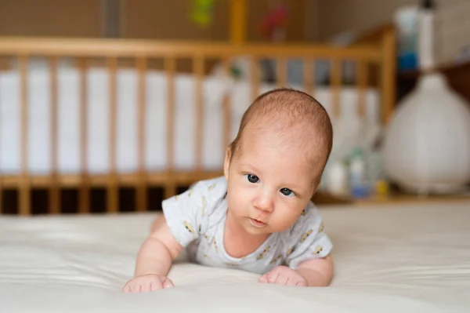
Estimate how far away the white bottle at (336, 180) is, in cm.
228.7
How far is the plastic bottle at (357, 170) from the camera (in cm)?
228.3
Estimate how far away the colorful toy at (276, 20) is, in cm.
418.0
